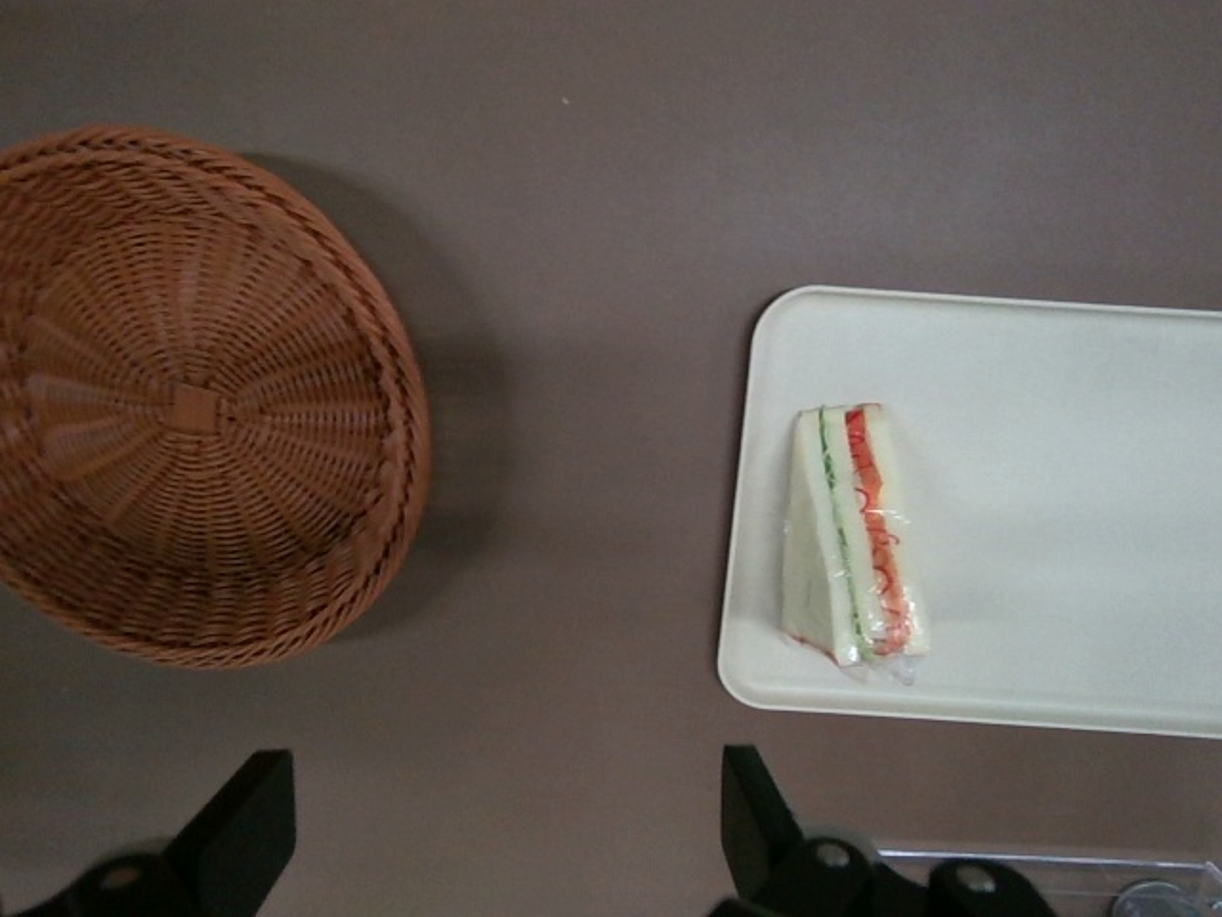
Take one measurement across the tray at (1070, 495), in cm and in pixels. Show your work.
True size ≈ 26.8 cm
Edges: (967, 721), (995, 299)
Apparent size = √((995 − 967)² + (721 − 299)²) = 423 px
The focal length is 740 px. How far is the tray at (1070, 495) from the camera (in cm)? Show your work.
Distance = focal length × true size ÷ apparent size = 740 × 26.8 ÷ 423 = 46.9 cm
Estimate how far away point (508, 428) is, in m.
0.442
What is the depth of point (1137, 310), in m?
0.408
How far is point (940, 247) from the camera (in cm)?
40.6
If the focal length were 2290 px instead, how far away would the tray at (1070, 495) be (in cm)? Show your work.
Distance = focal length × true size ÷ apparent size = 2290 × 26.8 ÷ 423 = 145.1 cm
